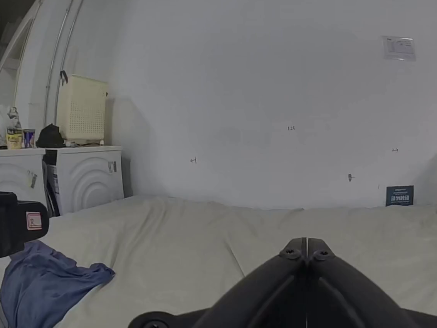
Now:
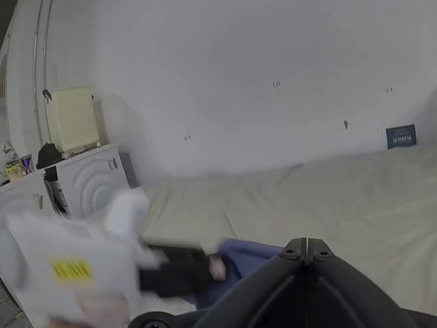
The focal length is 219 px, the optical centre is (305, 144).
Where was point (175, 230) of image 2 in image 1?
[174, 249]
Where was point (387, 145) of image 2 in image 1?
[386, 202]
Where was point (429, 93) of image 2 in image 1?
[430, 158]
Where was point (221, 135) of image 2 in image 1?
[228, 165]
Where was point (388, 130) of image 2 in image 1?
[389, 188]
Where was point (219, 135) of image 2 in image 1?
[225, 165]
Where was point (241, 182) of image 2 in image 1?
[242, 215]
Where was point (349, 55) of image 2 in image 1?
[363, 112]
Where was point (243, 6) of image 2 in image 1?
[273, 47]
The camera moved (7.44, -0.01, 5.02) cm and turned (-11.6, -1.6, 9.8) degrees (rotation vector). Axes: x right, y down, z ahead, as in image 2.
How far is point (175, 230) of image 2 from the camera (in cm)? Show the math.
In image 1: (174, 249)
Lens distortion: too large to triangulate
Depth ~ 61.6 cm
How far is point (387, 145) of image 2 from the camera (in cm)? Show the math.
In image 1: (386, 202)
Lens distortion: too large to triangulate
Depth ~ 118.4 cm
